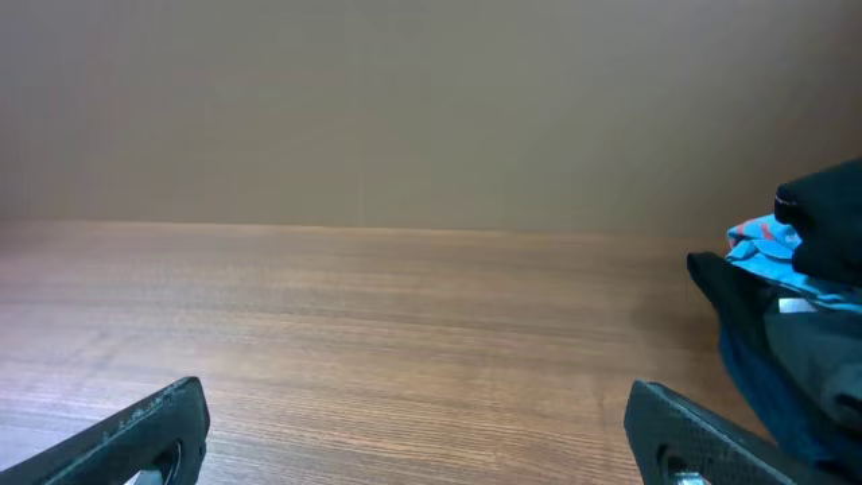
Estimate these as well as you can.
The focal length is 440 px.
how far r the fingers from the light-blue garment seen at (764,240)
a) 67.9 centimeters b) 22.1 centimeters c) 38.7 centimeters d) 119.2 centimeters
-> c
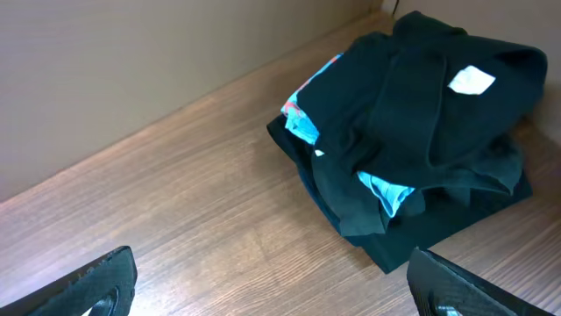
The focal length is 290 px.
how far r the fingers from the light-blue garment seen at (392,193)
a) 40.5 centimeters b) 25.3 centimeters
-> b
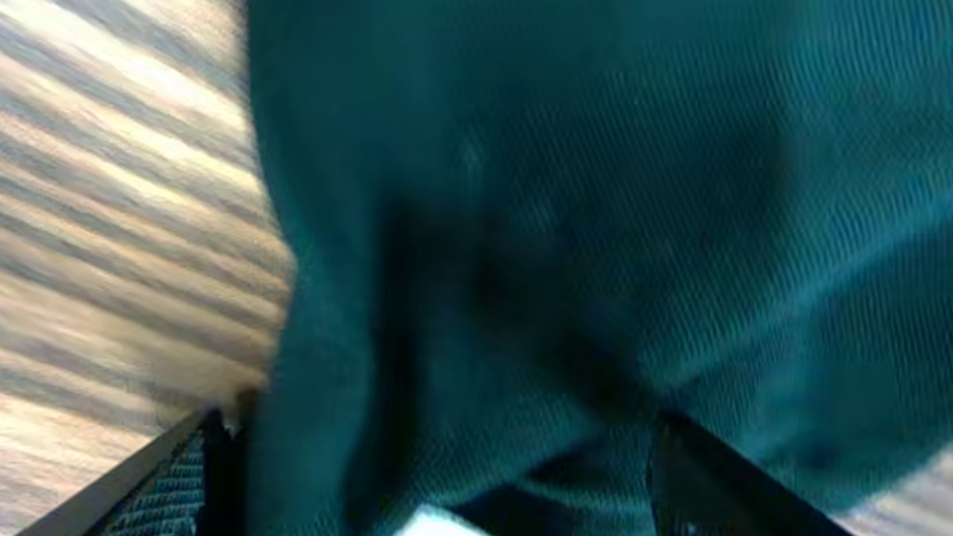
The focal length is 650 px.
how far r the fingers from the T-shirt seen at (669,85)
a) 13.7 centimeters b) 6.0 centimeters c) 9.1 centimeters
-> b
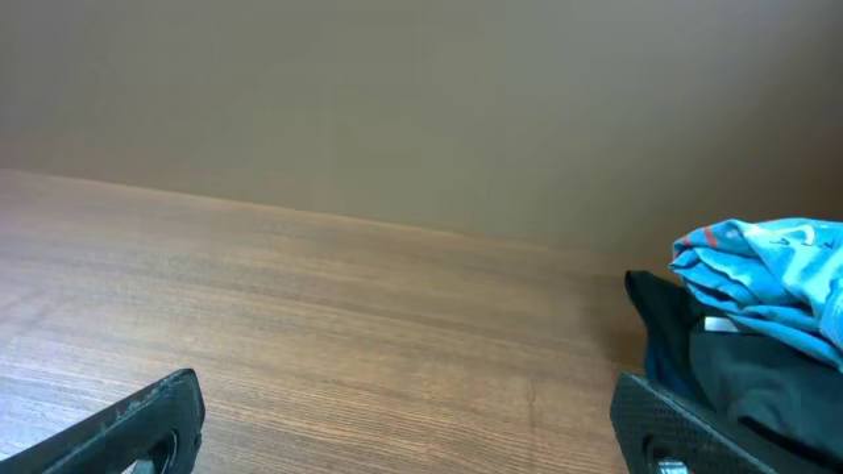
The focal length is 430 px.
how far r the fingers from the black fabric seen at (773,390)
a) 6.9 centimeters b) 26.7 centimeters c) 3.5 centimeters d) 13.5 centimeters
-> b
